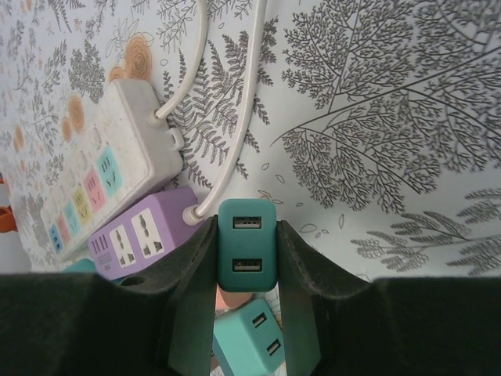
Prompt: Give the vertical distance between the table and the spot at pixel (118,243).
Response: 1.2 inches

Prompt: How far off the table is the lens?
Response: 5.6 inches

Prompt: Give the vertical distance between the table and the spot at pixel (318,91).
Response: 0.0 inches

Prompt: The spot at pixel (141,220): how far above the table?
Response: 1.2 inches

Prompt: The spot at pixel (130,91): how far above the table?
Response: 0.9 inches

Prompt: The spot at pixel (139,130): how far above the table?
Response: 1.1 inches

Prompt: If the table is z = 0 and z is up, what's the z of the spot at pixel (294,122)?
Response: 0.0 inches

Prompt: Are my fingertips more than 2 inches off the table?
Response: no

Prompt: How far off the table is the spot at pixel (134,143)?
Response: 1.2 inches

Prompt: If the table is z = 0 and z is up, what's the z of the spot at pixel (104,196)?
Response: 1.2 inches

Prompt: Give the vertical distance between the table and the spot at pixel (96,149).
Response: 1.2 inches

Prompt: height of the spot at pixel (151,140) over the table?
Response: 0.9 inches

